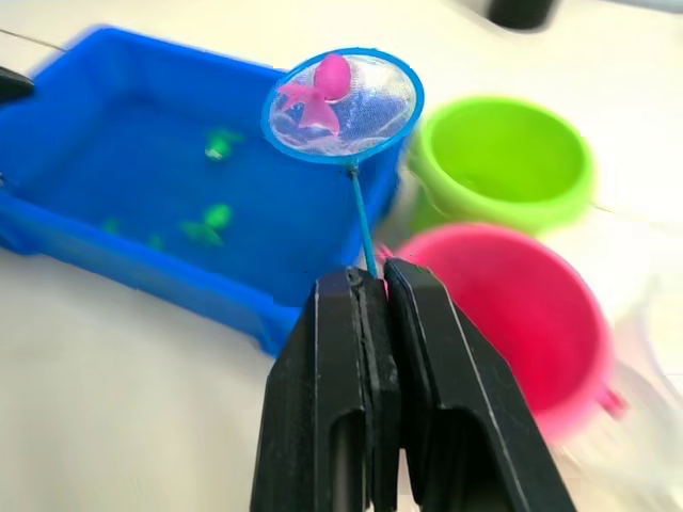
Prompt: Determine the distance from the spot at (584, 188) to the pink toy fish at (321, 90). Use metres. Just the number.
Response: 0.167

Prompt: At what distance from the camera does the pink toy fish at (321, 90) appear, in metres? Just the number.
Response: 0.187

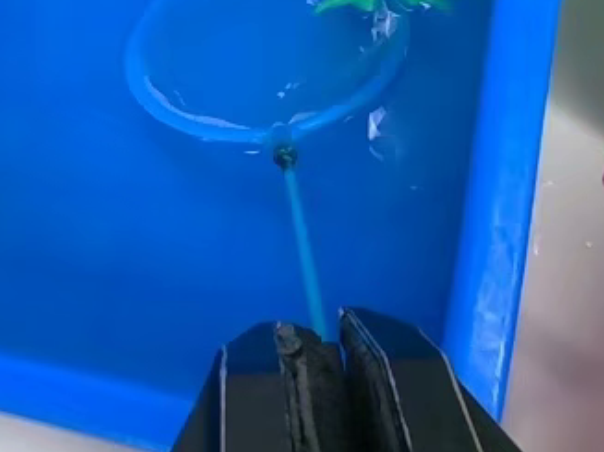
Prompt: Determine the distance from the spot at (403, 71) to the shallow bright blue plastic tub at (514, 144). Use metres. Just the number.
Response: 0.067

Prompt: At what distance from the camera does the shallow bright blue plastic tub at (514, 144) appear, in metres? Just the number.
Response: 0.120

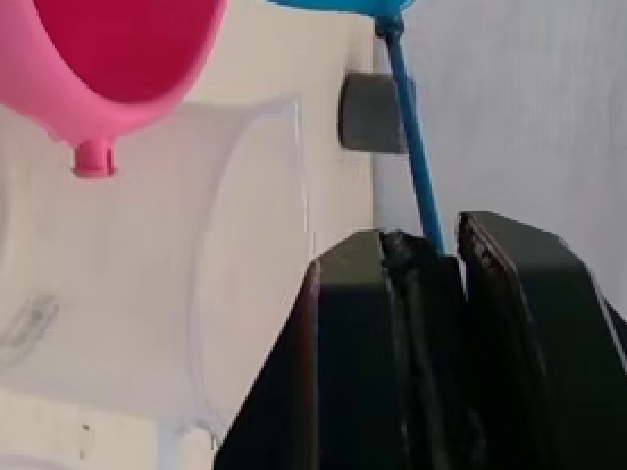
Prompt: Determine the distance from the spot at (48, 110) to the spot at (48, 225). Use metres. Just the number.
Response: 0.067

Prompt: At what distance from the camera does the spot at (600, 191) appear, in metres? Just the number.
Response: 0.789

